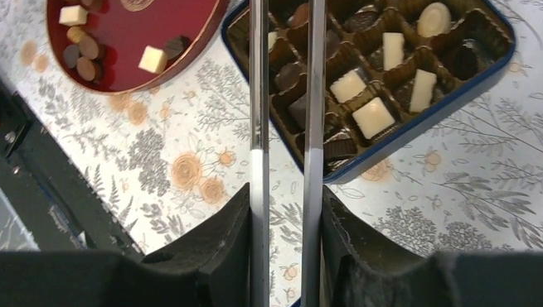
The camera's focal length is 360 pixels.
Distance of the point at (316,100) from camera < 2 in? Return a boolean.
False
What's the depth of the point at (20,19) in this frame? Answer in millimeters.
575
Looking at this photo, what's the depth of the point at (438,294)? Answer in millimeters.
33
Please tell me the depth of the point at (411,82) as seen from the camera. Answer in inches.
11.6
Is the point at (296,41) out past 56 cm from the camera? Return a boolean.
False
